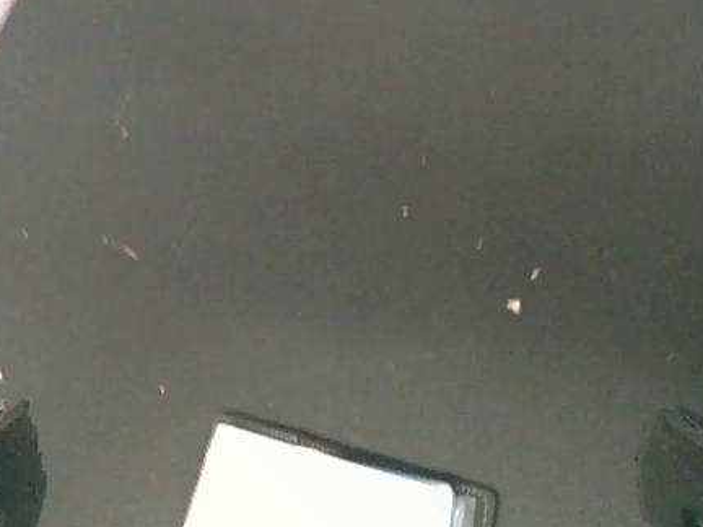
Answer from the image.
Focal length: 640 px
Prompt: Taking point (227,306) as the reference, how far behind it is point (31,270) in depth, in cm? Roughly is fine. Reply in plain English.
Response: Point (31,270) sits 10 cm further back.

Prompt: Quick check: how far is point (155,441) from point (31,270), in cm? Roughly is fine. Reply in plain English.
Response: Just about 20 cm.

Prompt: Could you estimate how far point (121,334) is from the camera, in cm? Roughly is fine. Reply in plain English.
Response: That's 41 cm.

